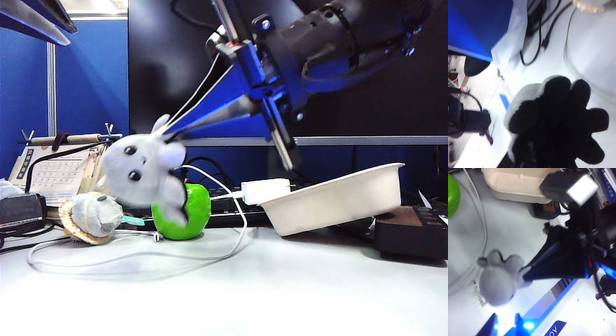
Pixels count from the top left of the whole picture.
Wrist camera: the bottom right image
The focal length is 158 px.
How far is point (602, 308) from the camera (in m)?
0.50
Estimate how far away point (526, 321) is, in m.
0.34
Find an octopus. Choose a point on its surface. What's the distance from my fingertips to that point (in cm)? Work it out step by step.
Where the fingertips would meet: at (506, 316), depth ≈ 9.5 cm
Octopus: at (498, 281), depth ≈ 19.3 cm
Ahead = object depth − fingertip depth = 19.3 − 9.5 = 9.8 cm
Right of the fingertips ≈ -1.9 cm
Down from the fingertips ≈ -0.2 cm
Straight-line distance = √(ahead² + right² + down²) = √(9.8² + (-1.9)² + (-0.2)²) = 10.0 cm
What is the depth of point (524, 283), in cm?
21.9
